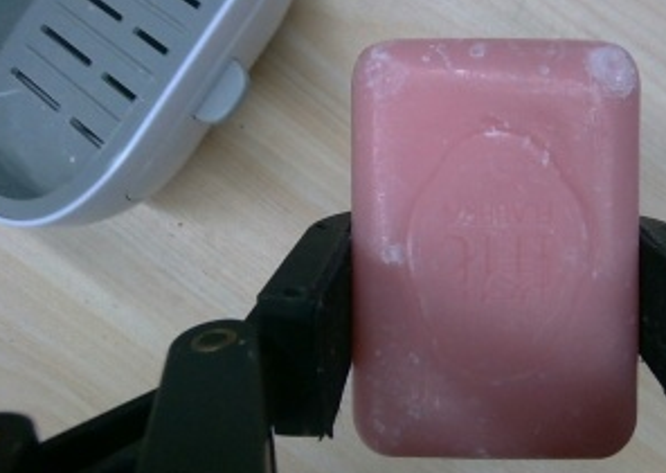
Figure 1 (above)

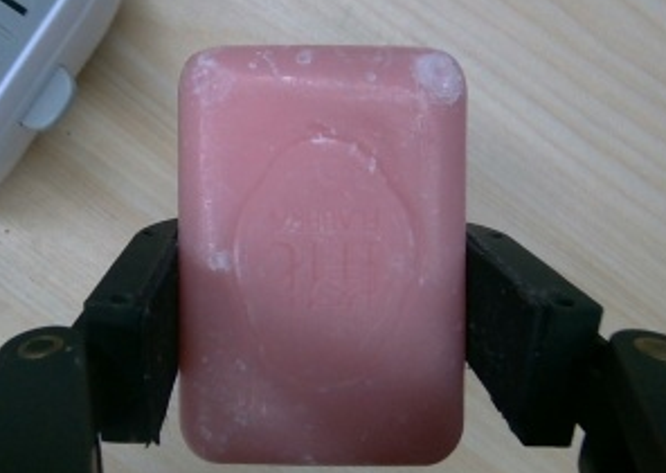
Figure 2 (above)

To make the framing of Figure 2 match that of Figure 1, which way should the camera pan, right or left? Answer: left
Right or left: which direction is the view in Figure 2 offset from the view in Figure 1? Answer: right
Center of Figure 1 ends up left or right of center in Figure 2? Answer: left
